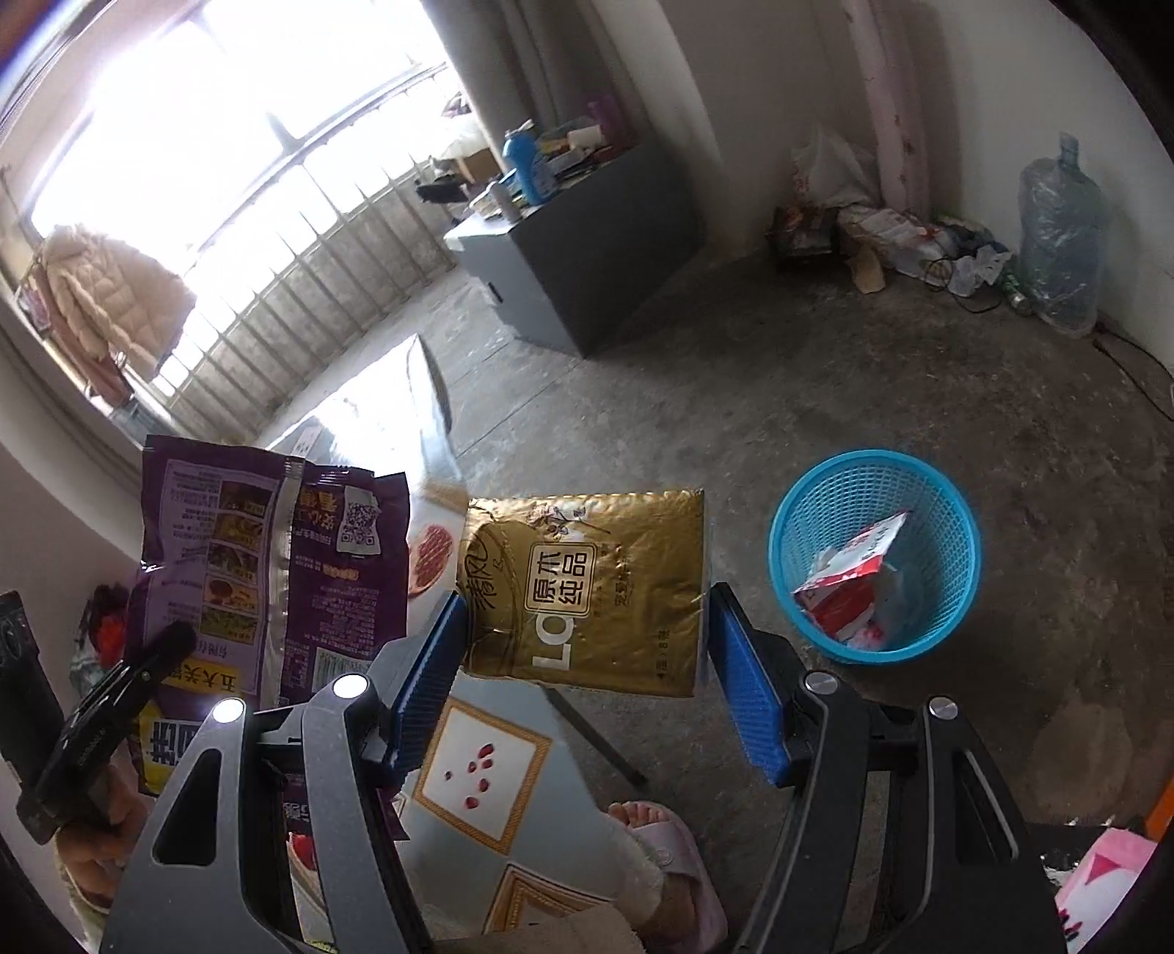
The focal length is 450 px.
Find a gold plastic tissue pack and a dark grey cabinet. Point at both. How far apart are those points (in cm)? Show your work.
Gold plastic tissue pack: at (587, 588), depth ~ 10.6 cm
Dark grey cabinet: at (587, 249), depth ~ 101.1 cm
Gap in the image plane ~ 60.5 cm
Depth gap = 101.1 - 10.6 = 90.5 cm
Distance = sqrt(gap in the image plane**2 + depth gap**2) = sqrt(60.5**2 + 90.5**2) = 108.9 cm
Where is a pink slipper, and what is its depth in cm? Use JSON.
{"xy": [664, 859], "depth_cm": 41.6}
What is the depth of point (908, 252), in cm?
79.7
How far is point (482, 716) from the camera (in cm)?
20.7
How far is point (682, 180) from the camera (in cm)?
110.4
